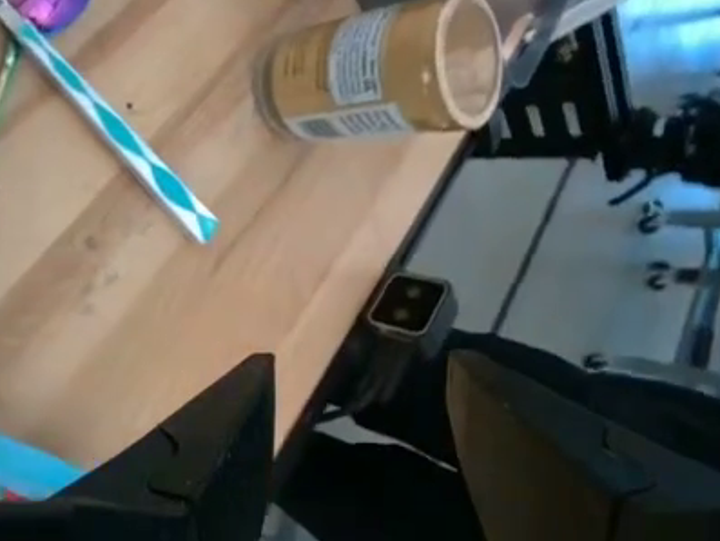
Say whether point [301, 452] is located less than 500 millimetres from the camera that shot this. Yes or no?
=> yes
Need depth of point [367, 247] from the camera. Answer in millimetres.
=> 396 millimetres or so.
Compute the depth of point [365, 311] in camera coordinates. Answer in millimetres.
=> Close to 395 millimetres.
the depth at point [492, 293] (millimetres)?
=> Looks like 2432 millimetres.
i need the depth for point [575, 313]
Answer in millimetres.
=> Its depth is about 3221 millimetres.
